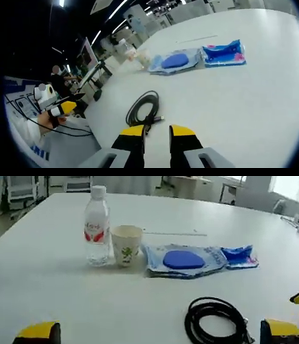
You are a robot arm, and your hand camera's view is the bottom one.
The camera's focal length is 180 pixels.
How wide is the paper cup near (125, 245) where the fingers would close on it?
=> 5.9 cm
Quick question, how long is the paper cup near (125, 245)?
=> 9.6 cm
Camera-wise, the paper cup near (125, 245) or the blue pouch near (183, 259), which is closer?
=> the paper cup
